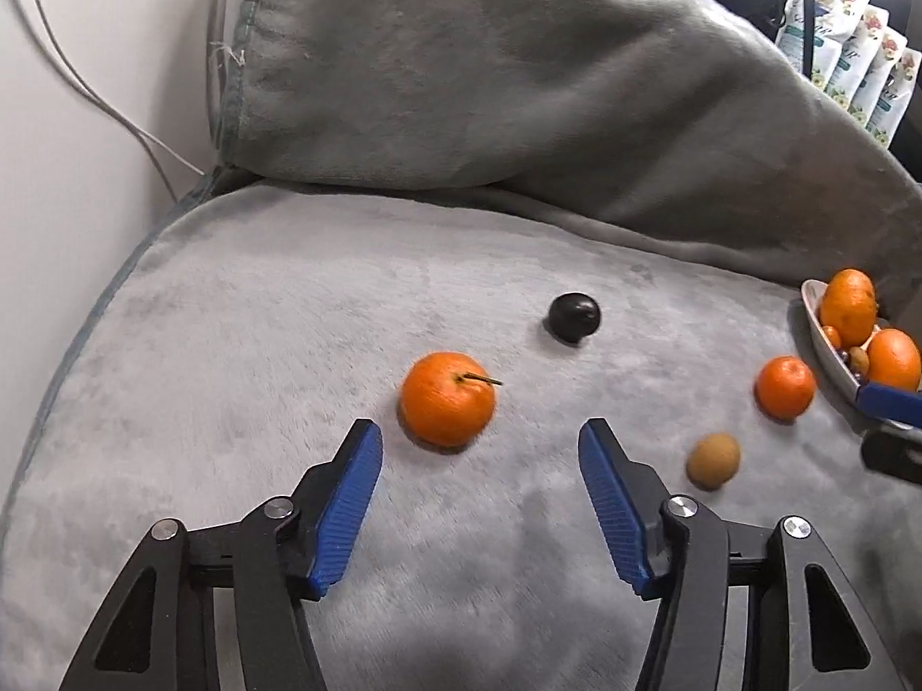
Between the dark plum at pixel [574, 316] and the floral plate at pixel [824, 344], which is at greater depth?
floral plate

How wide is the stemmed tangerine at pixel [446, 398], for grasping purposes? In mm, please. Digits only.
37

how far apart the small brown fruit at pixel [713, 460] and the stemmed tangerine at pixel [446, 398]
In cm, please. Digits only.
12.5

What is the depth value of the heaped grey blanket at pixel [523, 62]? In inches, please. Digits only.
8.6

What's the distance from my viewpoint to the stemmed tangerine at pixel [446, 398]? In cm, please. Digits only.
14.6

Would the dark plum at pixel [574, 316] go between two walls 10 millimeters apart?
No.

